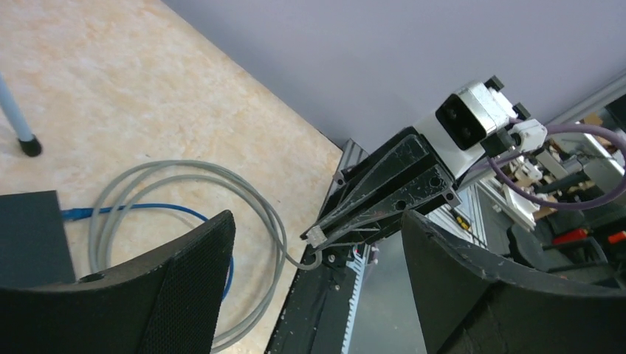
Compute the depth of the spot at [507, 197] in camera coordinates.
Around 134.9 centimetres.
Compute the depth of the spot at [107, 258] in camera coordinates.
Around 38.3 centimetres.
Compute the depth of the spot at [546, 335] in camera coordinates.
Around 5.7 centimetres.
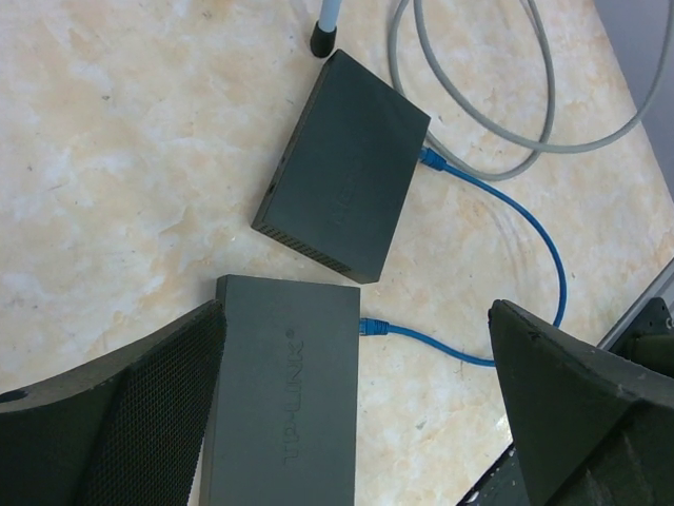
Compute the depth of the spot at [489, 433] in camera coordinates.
Around 40.8 centimetres.
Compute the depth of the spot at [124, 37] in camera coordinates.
Around 30.6 centimetres.
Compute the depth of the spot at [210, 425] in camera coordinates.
Around 27.9 centimetres.
